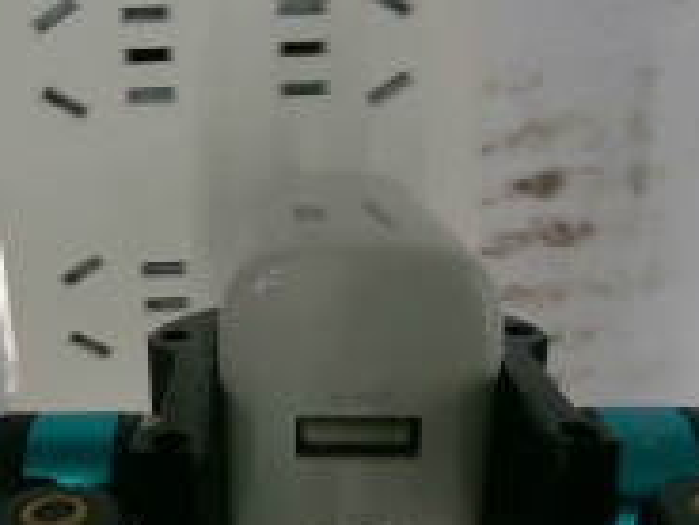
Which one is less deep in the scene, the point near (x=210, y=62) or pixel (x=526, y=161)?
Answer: the point near (x=210, y=62)
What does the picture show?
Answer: It shows a white charger-like block between black gripper jaws, in front of a pale surface with dark slot-like marks.
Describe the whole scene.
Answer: A white, rounded block with a rectangular slot, resembling a USB charger, sits between the black jaws of a gripper with teal parts on either side. Behind it is a pale surface with groups of short dark slots or marks. On the right, the pale background has brownish smudges.
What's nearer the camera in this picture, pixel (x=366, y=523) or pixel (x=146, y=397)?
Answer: pixel (x=366, y=523)
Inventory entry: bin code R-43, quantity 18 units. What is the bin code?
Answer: The bin code is R-43.
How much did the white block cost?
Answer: I can't tell its price from the photo.
